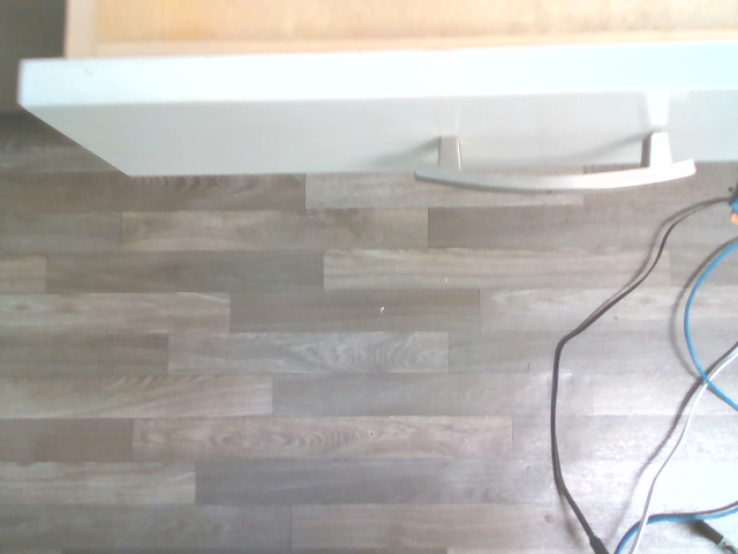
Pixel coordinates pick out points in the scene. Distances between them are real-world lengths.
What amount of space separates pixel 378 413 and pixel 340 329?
14.3 centimetres

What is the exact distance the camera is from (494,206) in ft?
3.625

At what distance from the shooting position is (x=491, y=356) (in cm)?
108.4

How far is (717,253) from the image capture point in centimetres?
108.5

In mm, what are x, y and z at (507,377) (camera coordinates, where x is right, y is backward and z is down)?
(212, -1080, 165)

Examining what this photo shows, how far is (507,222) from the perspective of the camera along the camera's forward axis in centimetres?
110.2

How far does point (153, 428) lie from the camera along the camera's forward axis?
3.596 feet

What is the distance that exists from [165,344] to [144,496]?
234 millimetres

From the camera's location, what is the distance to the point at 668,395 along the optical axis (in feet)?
3.504

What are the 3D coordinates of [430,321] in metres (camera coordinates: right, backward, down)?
(0.094, -1.093, 0.079)

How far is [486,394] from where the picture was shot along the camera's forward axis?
107.9cm

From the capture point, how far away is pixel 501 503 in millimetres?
1061

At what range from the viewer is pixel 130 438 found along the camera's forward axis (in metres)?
1.096

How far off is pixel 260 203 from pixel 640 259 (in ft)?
1.974

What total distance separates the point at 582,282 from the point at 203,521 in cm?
69.0

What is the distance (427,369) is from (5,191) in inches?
28.97

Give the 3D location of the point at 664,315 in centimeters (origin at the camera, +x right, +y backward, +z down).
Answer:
(45.0, -107.9, 6.8)

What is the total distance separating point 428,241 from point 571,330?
25.9 centimetres
